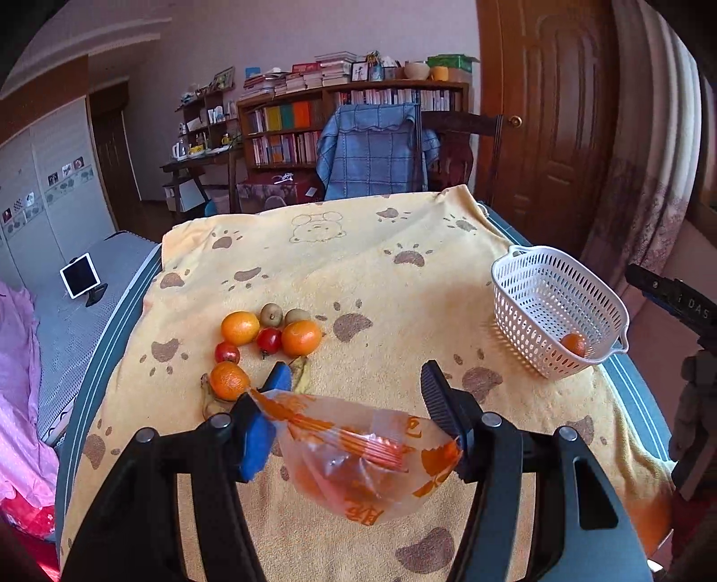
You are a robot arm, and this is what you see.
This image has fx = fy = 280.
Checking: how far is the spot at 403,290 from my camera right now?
around 35.2 cm
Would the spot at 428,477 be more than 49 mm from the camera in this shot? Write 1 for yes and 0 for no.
1
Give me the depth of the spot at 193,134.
around 214.7 cm
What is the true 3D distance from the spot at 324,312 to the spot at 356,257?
around 11.0 cm
